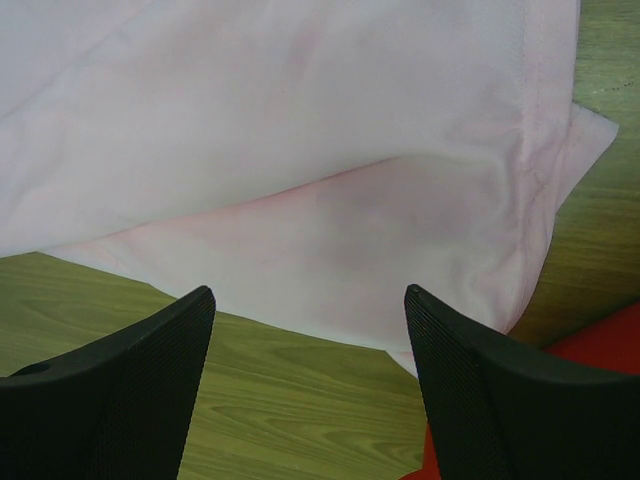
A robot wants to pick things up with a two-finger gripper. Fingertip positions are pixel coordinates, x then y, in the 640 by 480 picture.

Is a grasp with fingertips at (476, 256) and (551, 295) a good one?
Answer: Yes

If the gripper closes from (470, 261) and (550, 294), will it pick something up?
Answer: Yes

